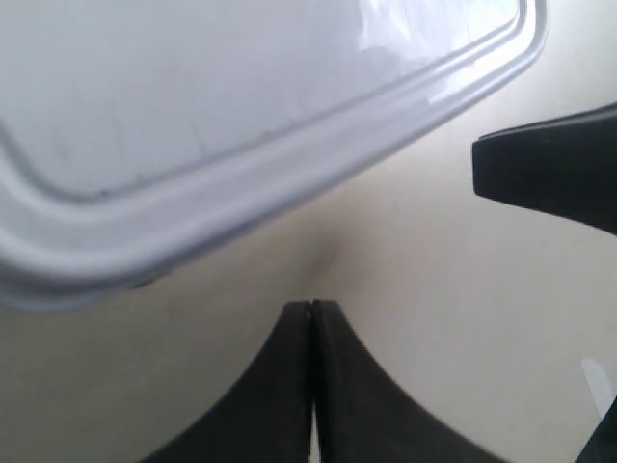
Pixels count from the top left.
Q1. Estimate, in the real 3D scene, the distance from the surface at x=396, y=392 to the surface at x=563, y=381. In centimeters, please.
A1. It comes to 23.4 centimeters.

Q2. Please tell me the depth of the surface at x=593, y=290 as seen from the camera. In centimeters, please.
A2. The surface at x=593, y=290 sits about 28.4 centimeters away.

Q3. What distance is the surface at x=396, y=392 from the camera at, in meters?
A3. It's 0.077 meters away.

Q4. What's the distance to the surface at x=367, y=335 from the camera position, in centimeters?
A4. 19.1 centimeters, roughly.

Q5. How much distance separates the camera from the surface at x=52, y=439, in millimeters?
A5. I'd estimate 130 millimeters.

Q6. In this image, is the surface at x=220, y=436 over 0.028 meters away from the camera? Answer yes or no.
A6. Yes

